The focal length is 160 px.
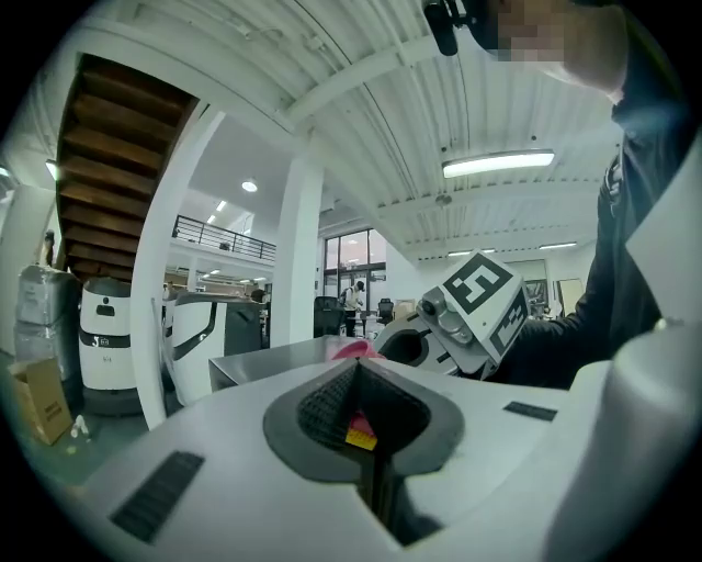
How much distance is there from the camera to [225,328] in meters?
1.04

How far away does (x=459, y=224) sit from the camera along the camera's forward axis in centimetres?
311.5

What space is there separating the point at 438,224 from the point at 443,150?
1.92m

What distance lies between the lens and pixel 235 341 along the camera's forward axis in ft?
3.57

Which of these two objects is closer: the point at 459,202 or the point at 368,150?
the point at 368,150

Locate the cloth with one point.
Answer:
(354, 350)

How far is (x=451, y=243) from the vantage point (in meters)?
3.88

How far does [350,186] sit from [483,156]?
149.3 cm

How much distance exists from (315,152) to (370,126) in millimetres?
599

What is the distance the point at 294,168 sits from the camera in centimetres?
133.6

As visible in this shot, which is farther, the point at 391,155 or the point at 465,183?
the point at 465,183

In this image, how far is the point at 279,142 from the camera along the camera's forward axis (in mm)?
1175

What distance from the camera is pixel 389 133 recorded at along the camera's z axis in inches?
53.71

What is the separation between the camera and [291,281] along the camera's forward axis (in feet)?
3.57

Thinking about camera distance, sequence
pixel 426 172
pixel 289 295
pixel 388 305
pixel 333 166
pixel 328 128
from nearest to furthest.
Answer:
1. pixel 289 295
2. pixel 328 128
3. pixel 333 166
4. pixel 426 172
5. pixel 388 305

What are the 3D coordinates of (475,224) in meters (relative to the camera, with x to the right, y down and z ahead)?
(2.558, -1.098, 3.020)

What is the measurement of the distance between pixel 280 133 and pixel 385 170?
1.33 meters

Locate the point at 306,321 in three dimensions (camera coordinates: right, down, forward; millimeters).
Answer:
(-362, 334, 1169)
